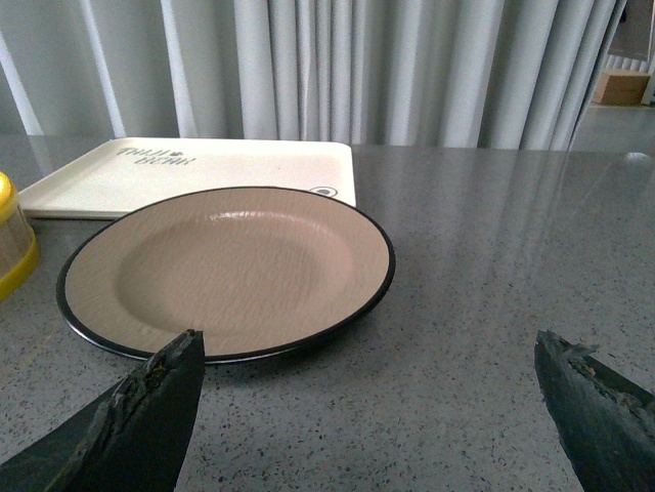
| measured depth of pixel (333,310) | 24.2cm |
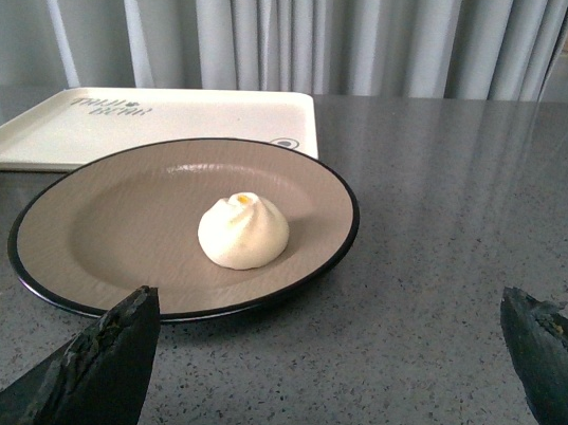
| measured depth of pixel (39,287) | 21.3cm |
